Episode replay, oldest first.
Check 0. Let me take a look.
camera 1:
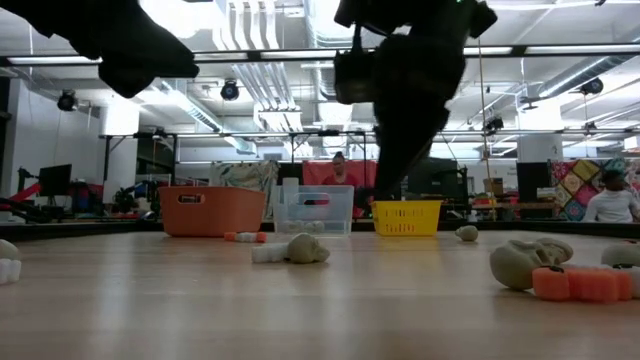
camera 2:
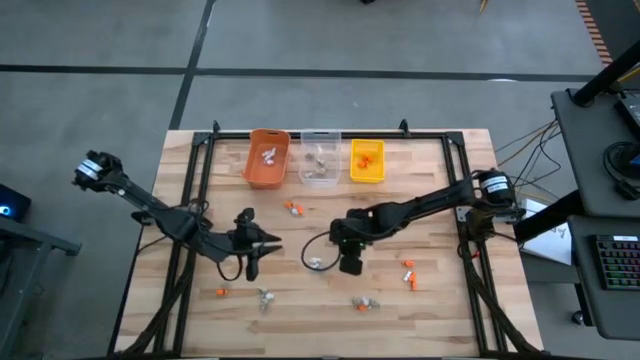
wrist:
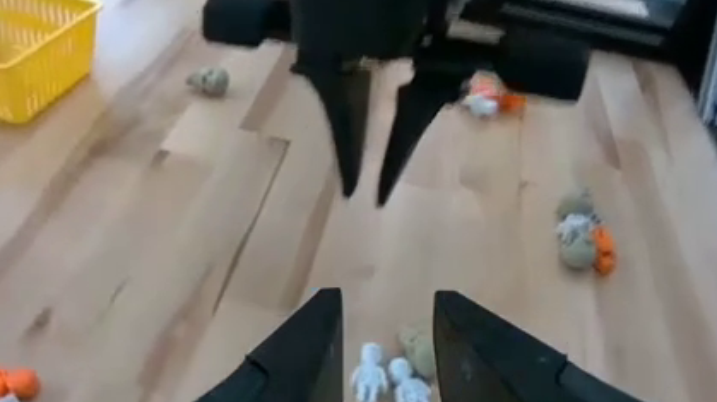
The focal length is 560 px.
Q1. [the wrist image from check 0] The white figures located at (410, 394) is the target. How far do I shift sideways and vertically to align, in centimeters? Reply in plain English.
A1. Shift 2.4 centimeters to the right and 12.1 centimeters down.

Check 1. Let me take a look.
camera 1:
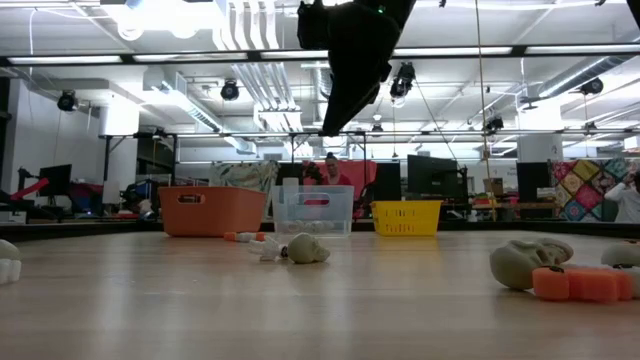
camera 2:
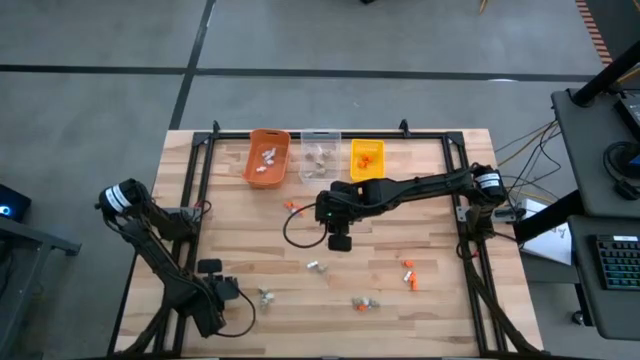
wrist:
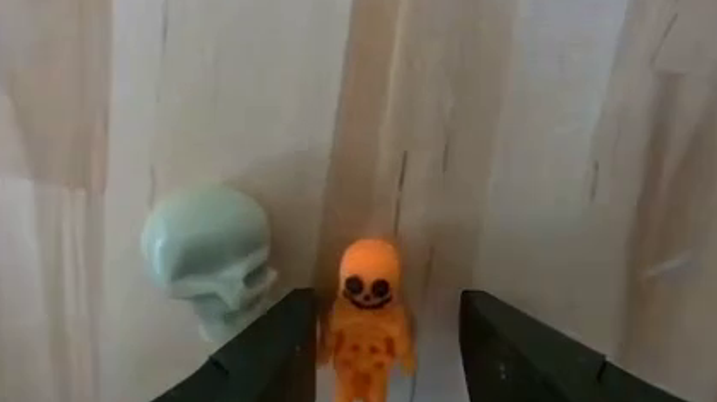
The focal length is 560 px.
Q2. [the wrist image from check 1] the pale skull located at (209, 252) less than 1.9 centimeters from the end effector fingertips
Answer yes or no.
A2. no

